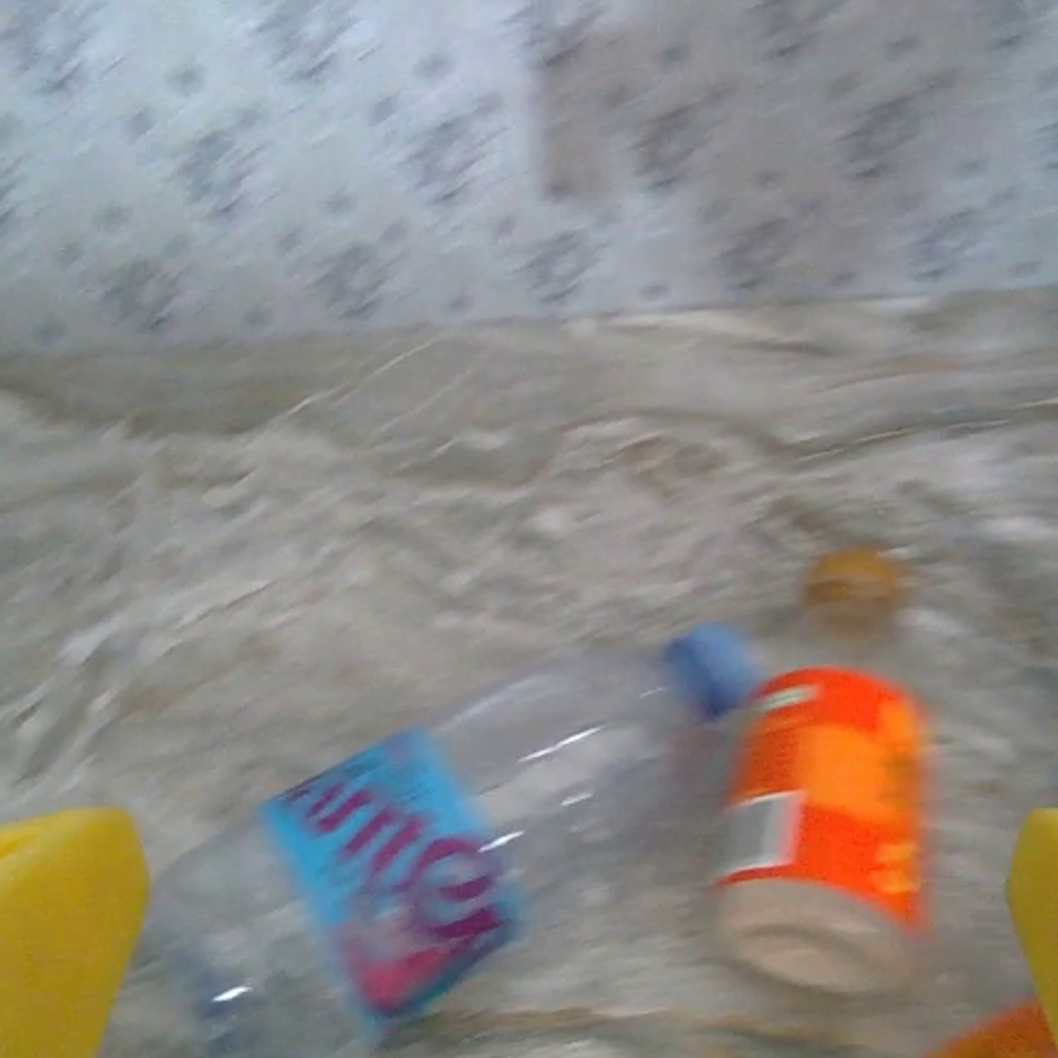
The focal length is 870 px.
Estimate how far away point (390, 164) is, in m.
0.443
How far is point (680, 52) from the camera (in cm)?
42.1
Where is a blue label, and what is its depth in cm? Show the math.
Position in the image: (397, 875)
Edge pixels: (343, 761), (453, 981)
Size in pixels = √((453 - 343)² + (981 - 761)²) = 246 px
Actual size ≈ 6.6 cm
Depth = focal length × actual size / size in pixels = 870 × 6.6 / 246 = 23.3 cm
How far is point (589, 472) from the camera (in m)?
0.427
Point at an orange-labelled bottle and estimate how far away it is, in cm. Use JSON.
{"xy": [828, 797], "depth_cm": 24.4}
